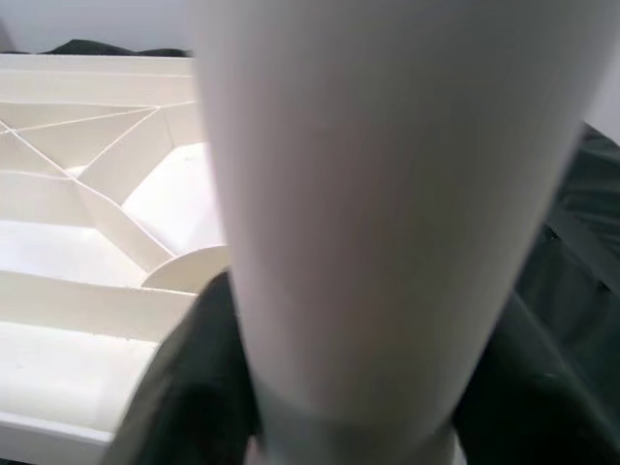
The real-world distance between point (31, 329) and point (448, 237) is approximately 155 mm.
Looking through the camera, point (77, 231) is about 197 mm away.
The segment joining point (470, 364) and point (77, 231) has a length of 199 mm.
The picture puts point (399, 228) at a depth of 50 mm.
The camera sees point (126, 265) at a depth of 178 mm.
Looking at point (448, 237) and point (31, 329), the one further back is point (31, 329).
